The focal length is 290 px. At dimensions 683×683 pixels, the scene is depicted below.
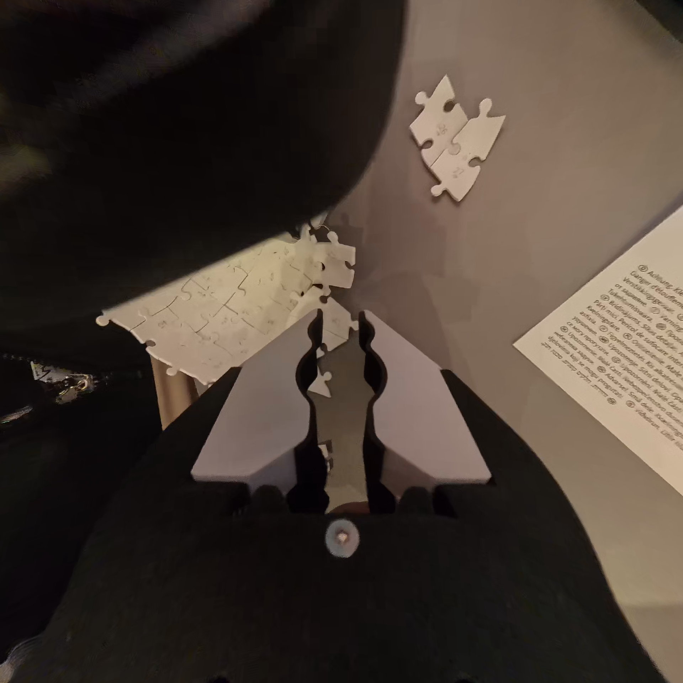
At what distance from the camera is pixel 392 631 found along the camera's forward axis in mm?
40

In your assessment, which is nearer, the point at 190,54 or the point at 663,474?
the point at 190,54

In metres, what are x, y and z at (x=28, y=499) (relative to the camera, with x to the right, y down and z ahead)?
(-0.198, 0.100, 0.182)

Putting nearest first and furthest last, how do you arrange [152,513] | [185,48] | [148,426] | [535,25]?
[185,48] < [152,513] < [535,25] < [148,426]

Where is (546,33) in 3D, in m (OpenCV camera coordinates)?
(0.095, -0.142, 0.132)

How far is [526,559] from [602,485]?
0.108 m

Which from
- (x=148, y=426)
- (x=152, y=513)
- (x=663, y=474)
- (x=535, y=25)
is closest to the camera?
(x=152, y=513)

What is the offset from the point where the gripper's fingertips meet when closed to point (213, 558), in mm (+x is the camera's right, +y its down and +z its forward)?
(-21, 50, -106)

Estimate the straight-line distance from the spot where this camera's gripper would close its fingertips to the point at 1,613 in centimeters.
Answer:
27.1

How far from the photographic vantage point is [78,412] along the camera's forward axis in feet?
0.674

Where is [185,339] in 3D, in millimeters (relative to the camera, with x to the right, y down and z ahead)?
(-98, -1, 180)

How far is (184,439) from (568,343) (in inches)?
6.02

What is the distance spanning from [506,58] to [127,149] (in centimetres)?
18.9

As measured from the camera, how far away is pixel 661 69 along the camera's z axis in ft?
0.375

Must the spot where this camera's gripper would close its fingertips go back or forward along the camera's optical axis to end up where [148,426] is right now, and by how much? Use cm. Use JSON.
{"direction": "forward", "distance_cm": 9.8}

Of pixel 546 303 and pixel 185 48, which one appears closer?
pixel 185 48

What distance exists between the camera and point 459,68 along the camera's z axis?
0.491 ft

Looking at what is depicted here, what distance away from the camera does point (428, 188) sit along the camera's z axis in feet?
0.514

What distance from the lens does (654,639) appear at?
4.48 inches

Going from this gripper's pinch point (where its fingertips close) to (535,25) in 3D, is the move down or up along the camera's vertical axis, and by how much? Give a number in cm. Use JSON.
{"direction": "up", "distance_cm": 13.3}

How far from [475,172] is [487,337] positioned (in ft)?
0.274

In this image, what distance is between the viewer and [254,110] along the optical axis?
0.035 metres

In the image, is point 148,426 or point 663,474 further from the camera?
point 148,426

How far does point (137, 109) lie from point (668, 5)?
8.00 inches

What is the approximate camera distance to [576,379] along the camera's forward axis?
0.126 metres

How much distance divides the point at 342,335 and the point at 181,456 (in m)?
0.123

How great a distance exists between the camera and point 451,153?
149 mm
